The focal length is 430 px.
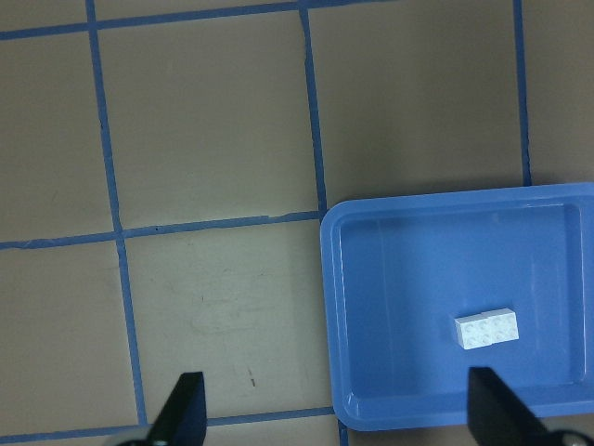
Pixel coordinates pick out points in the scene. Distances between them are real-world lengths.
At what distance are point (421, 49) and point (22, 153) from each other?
1.558 feet

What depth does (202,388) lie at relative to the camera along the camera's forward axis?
0.144m

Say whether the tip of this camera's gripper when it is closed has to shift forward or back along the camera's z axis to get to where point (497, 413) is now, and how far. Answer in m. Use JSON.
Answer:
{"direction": "back", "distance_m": 0.037}

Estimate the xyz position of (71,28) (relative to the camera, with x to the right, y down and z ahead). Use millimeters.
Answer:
(-259, -223, 488)

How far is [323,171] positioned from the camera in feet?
1.640

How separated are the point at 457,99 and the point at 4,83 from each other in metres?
0.521

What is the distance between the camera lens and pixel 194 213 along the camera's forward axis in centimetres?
50.3

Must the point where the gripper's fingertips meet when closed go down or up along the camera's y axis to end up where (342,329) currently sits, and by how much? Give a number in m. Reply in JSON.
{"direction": "down", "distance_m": 0.065}

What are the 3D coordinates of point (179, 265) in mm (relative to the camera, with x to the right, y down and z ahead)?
(-141, 48, 507)

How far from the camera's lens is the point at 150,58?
491 millimetres

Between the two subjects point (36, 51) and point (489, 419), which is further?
point (36, 51)

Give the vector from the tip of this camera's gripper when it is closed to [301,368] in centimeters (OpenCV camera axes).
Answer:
(-1.0, 11.5, 35.6)

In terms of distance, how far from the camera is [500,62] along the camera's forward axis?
492 mm

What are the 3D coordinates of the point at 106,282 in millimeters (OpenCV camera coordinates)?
(-228, 69, 508)

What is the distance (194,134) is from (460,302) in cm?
36.9

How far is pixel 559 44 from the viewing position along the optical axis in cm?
49.0

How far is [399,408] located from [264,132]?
1.177ft

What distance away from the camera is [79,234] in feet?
1.654

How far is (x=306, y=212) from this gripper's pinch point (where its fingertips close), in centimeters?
35.0

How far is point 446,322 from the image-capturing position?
51.1 cm

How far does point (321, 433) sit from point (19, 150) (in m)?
0.489

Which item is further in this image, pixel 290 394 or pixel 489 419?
pixel 290 394

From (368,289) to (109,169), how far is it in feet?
1.092

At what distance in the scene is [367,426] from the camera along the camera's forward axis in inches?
19.41

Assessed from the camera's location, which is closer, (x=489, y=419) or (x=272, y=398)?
(x=489, y=419)
